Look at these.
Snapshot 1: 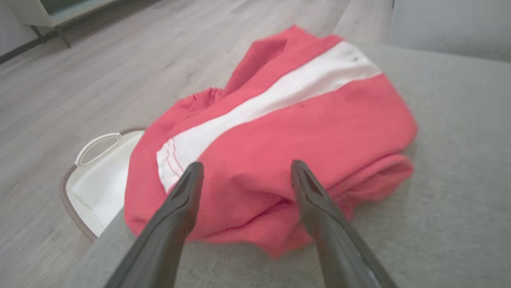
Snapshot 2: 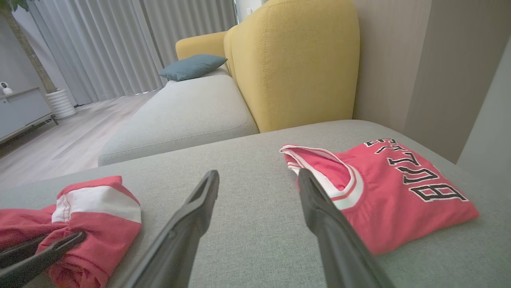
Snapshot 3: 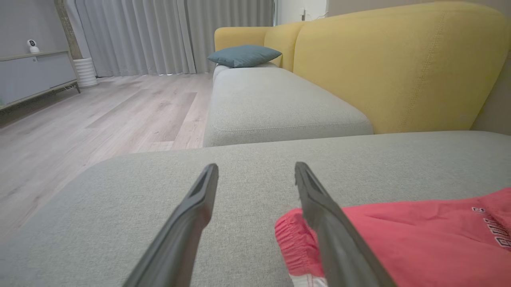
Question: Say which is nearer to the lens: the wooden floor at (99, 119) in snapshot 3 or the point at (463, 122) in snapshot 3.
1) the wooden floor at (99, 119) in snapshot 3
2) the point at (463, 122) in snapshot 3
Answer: 2

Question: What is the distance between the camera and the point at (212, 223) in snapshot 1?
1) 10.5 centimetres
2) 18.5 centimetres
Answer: 1

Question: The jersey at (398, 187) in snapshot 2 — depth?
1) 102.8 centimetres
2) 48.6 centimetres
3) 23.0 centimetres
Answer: 3

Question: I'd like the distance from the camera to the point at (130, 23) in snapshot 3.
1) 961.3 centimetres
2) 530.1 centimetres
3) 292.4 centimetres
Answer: 3

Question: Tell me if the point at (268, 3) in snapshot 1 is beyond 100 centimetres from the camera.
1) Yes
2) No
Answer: 1

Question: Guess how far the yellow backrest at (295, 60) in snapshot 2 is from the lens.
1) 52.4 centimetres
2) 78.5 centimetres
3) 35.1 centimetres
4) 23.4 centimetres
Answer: 1

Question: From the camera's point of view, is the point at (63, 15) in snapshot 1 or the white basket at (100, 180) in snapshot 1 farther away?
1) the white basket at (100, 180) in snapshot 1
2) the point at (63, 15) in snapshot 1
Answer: 2

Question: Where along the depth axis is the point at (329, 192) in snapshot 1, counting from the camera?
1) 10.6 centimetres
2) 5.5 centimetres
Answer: 1

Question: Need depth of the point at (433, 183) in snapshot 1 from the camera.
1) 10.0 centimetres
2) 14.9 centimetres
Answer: 2

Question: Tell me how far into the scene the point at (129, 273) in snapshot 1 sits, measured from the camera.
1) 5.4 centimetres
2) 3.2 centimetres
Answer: 1

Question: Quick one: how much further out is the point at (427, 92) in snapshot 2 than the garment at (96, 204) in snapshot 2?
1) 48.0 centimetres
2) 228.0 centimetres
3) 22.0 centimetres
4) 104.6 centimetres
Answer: 3

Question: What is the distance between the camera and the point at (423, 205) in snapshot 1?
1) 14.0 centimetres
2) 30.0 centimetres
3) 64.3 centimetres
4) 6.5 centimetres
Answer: 1

